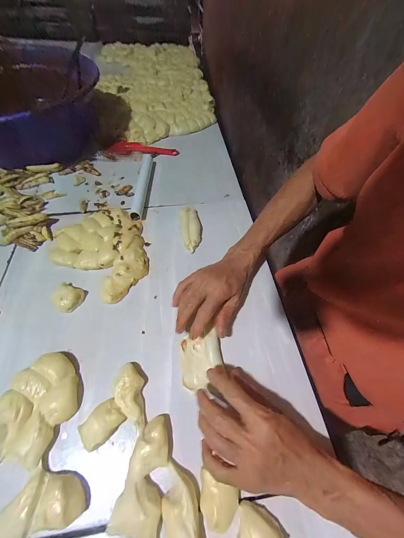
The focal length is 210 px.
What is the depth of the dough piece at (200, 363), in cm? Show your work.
Opposite edges: (214, 328), (191, 391)
Real span ≈ 10.0 cm
Span in pixels = sqrt((214 - 191)^2 + (391 - 328)^2) = 67 px
Depth = focal length * real span / span in pixels = 210 * 10.0 / 67 = 31.3 cm
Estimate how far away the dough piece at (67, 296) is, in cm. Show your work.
Opposite edges: (76, 286), (60, 311)
Real span ≈ 5.0 cm
Span in pixels = sqrt((76 - 60)^2 + (311 - 286)^2) = 30 px
Depth = focal length * real span / span in pixels = 210 * 5.0 / 30 = 35.0 cm
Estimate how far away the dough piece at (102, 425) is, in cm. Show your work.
Opposite edges: (82, 444), (119, 408)
Real span ≈ 6.5 cm
Span in pixels = sqrt((119 - 82)^2 + (444 - 408)^2) = 52 px
Depth = focal length * real span / span in pixels = 210 * 6.5 / 52 = 26.2 cm
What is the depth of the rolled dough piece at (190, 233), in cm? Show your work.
Opposite edges: (185, 207), (193, 252)
Real span ≈ 9.8 cm
Span in pixels = sqrt((193 - 185)^2 + (252 - 207)^2) = 46 px
Depth = focal length * real span / span in pixels = 210 * 9.8 / 46 = 44.7 cm
